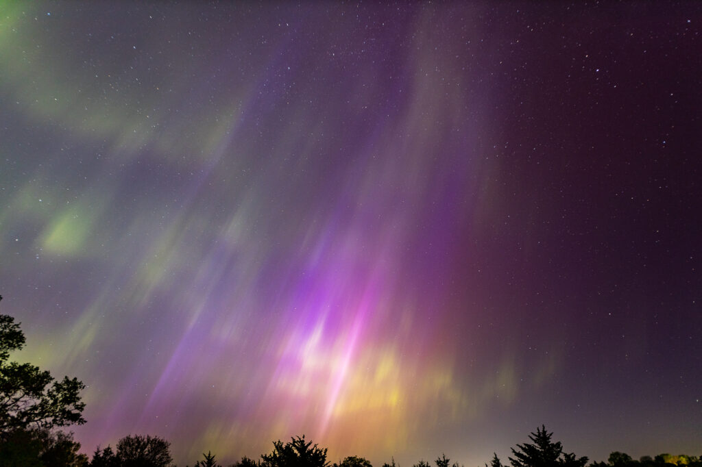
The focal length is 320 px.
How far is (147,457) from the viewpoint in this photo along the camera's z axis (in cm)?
5962

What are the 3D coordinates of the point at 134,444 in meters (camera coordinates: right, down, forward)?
(-41.15, 40.10, 61.03)

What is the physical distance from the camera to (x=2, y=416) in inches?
956

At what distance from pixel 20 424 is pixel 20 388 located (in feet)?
9.36

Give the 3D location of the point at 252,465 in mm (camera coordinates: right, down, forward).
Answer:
(-7278, 17219, 23734)

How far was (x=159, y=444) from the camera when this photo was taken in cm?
6331

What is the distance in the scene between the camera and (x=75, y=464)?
47.3 m

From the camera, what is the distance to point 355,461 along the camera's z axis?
7788 centimetres

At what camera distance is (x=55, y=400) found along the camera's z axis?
1055 inches

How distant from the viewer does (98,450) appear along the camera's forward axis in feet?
178

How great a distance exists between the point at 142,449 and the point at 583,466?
238 ft

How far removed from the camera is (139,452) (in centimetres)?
5981

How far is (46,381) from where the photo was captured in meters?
26.5

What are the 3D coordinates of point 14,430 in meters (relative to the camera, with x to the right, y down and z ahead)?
(-26.51, 15.54, 25.30)
